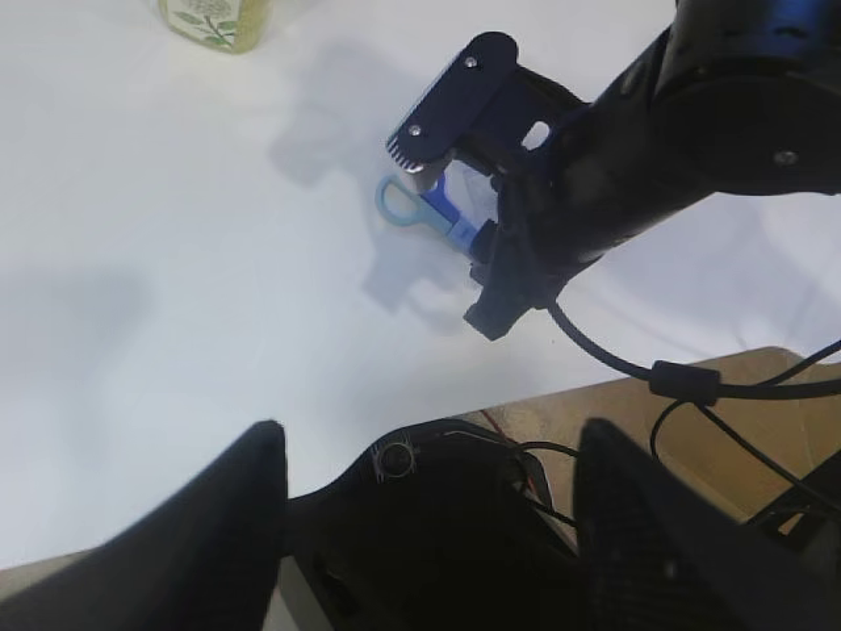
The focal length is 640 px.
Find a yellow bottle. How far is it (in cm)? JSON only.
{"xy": [224, 25], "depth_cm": 36.6}
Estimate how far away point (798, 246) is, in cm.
52.2
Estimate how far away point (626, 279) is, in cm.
46.5
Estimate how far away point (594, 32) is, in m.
0.49
